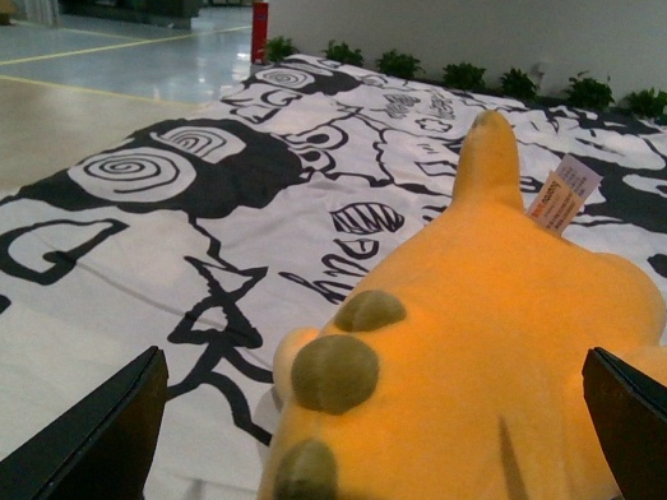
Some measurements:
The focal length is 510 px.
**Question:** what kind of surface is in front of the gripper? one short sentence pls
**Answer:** it's a white cloth covered in black cartoon-style drawings.

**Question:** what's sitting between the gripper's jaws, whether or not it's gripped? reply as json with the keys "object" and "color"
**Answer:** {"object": "plush toy", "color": "orange-yellow"}

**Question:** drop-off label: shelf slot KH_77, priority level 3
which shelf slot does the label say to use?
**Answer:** slot KH_77

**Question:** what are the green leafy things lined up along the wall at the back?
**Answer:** a row of plants

**Question:** I want to know how far the paper tag at (561,191) is from the camera. In centimetres, please. Leave out the unit.
**Answer:** 24.4

